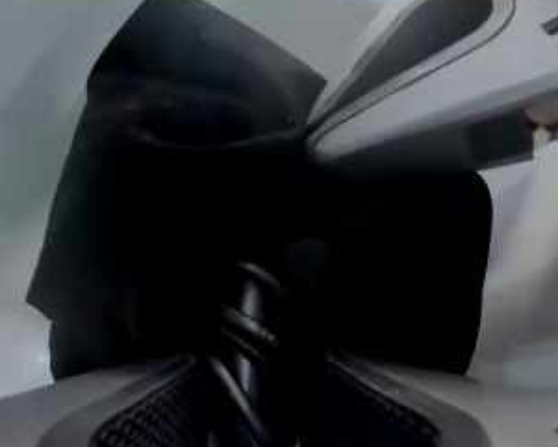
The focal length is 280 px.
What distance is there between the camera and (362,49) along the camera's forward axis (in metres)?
0.106

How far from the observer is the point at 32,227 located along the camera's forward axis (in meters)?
0.124

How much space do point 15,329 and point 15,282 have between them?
26 millimetres

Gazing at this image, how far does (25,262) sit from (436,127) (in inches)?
7.69

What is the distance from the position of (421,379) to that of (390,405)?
0.013 metres

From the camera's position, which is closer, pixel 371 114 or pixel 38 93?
pixel 371 114

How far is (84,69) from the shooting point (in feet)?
0.405

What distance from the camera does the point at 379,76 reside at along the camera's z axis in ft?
0.325

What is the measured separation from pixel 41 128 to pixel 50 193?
0.038 m

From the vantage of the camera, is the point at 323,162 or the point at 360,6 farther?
the point at 360,6

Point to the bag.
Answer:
(212,149)

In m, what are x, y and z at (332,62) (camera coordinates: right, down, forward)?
(0.041, -0.120, 0.190)

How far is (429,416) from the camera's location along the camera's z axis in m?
0.050

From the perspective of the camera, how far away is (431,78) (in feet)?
0.229

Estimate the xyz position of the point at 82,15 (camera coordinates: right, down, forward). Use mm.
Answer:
(-102, -111, 106)

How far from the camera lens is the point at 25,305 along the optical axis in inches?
4.40

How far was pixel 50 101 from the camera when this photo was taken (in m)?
0.112
